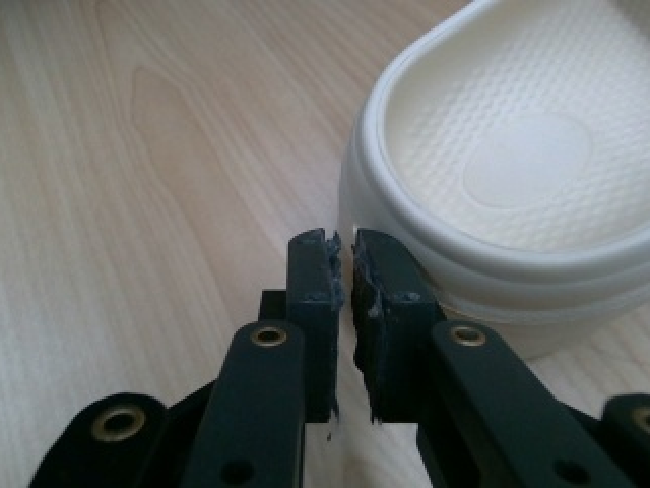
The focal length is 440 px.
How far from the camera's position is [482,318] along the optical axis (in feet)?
0.339

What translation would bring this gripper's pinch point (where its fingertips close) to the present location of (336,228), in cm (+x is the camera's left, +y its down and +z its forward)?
(0.0, -1.3, 3.1)

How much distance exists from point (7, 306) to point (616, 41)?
229 mm

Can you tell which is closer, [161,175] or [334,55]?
[161,175]

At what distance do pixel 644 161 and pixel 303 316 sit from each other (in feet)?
0.398

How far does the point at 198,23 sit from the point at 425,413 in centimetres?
19.6

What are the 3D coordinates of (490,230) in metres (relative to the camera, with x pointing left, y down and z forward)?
(-0.045, -0.004, 0.123)

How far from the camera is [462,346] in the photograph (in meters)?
0.071

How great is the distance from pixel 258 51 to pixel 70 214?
104 millimetres

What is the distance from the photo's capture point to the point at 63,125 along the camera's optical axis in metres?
0.172

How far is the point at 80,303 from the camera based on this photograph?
13.5 cm

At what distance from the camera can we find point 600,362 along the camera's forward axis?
0.411 feet

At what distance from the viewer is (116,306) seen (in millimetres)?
135

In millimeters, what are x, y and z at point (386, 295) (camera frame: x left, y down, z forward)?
(-11, 9, 79)

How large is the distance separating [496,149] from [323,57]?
87 mm

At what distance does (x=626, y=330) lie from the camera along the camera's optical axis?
130 millimetres

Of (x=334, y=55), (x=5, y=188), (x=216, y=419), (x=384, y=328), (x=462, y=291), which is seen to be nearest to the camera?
(x=216, y=419)

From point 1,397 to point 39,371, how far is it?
12 millimetres

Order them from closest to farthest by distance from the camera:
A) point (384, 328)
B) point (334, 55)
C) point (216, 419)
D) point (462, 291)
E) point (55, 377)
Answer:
point (216, 419), point (384, 328), point (462, 291), point (55, 377), point (334, 55)

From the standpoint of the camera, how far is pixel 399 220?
10.0cm

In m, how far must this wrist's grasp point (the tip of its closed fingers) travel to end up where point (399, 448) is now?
0.047

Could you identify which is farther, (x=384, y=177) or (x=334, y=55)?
(x=334, y=55)

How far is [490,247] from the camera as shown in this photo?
9.4 centimetres

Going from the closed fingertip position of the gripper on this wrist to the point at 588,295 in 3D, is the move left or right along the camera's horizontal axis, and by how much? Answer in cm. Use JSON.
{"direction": "right", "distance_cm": 5.3}

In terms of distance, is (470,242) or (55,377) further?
(55,377)

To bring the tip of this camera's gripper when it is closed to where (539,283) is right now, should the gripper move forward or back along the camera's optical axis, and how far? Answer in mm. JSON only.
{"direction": "back", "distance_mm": 18}

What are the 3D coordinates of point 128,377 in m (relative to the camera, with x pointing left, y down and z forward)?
(0.057, 0.038, 0.124)
